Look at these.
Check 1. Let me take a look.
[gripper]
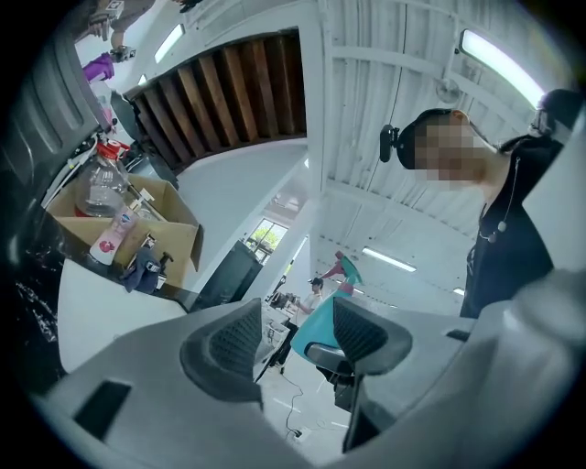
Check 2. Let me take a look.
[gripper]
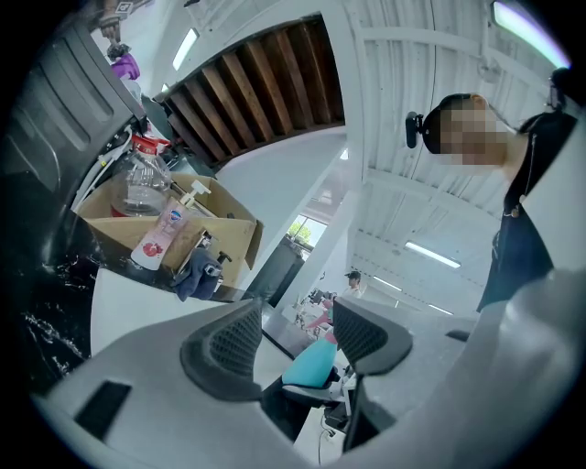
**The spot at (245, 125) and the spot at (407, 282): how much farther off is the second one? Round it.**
7 ft

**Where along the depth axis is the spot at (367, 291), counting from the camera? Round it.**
15 ft

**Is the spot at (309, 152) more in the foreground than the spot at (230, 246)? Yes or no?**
no

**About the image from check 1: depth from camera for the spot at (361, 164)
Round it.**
5 ft

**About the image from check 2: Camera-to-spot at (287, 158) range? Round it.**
5 ft

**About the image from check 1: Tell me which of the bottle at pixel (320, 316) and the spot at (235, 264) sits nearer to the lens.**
the bottle at pixel (320, 316)

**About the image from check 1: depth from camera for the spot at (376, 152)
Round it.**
4 ft

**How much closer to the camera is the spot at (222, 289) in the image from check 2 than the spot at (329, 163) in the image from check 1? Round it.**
4 ft

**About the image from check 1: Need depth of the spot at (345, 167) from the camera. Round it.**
6 ft

